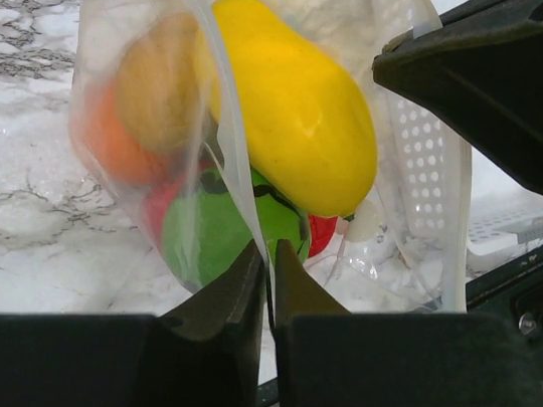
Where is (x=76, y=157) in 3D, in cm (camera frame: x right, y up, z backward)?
(-14.6, 3.5, -30.1)

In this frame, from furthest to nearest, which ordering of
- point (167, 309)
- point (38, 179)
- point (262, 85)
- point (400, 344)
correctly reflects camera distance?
1. point (167, 309)
2. point (38, 179)
3. point (262, 85)
4. point (400, 344)

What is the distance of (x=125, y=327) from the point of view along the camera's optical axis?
0.109 ft

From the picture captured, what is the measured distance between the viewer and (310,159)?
168mm

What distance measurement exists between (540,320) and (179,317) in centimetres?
53.6

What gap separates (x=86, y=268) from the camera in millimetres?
302

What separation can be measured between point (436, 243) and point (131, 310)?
31.3 cm

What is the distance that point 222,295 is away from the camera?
9.0 centimetres

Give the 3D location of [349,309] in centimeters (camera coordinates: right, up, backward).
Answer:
(7.6, -10.3, -38.2)

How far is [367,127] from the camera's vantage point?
0.181m

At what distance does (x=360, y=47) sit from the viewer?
1.288 ft

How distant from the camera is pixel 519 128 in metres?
0.129

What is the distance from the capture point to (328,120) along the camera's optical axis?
0.167 meters

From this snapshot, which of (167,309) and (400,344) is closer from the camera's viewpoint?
(400,344)

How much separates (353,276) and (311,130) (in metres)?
0.250

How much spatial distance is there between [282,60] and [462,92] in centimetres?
7.6

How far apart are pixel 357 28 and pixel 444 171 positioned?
172 mm

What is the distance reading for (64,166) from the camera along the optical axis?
11.73 inches

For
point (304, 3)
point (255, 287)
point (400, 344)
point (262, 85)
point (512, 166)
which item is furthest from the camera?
point (304, 3)

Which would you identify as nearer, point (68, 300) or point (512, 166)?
point (512, 166)

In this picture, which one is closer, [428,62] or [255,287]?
[255,287]

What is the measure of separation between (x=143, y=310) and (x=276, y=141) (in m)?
0.210

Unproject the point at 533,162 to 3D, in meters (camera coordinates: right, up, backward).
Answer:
(0.088, 0.014, -0.127)
